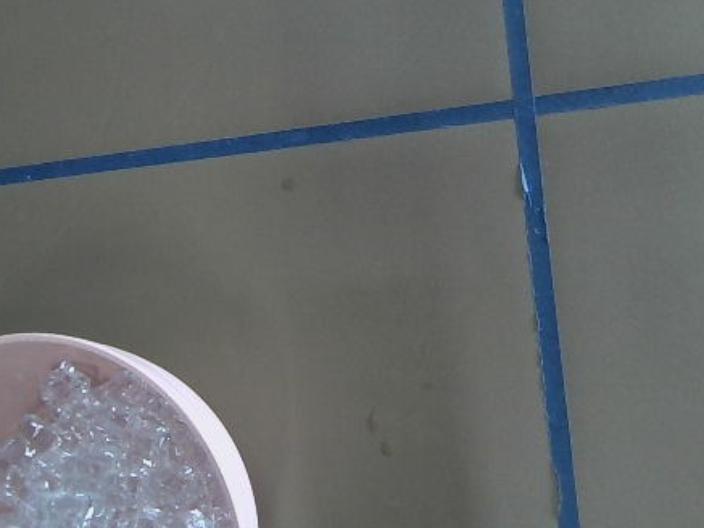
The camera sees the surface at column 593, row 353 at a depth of thirty-eight centimetres.
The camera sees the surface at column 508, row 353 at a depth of thirty-nine centimetres.
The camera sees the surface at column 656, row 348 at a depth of thirty-seven centimetres.
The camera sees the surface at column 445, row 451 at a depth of thirty-nine centimetres.
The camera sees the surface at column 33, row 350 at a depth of thirty-five centimetres.
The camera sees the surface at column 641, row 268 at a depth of thirty-eight centimetres.
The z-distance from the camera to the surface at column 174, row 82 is forty-three centimetres.
